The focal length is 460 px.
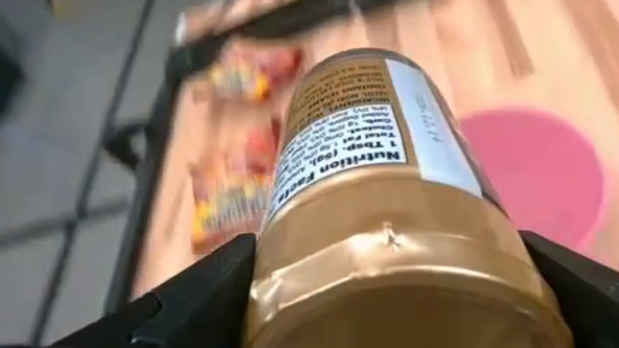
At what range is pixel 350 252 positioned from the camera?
71 mm

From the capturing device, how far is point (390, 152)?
9.0cm

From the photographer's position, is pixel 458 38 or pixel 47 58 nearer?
pixel 458 38

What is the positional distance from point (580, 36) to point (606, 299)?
18.79 inches

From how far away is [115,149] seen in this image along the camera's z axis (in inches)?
27.91

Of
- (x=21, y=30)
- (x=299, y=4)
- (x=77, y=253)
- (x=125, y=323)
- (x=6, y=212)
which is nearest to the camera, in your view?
(x=125, y=323)

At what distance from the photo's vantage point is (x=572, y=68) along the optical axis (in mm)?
434

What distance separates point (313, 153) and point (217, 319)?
4.0 centimetres

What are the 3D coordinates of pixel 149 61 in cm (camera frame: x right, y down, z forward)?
(-95.2, -67.6, 284.4)

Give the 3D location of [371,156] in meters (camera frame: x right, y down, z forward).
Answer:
(0.012, -0.003, 0.089)

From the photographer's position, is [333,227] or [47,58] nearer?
[333,227]

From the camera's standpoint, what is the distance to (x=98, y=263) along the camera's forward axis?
2.05m

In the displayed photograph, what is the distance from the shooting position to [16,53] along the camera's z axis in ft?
13.15

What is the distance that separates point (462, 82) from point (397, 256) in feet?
1.53

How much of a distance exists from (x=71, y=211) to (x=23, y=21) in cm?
281.1

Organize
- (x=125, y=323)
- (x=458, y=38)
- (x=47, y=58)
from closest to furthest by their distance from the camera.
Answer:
(x=125, y=323), (x=458, y=38), (x=47, y=58)

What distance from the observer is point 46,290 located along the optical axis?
6.943 feet

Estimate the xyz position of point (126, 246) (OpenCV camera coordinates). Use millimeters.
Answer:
(-224, 90, 587)

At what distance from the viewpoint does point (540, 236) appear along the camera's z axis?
9.6 centimetres

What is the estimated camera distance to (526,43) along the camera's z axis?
0.48 metres

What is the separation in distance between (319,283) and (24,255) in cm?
269.5

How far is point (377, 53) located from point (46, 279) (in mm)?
2408

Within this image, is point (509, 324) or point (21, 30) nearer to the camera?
point (509, 324)
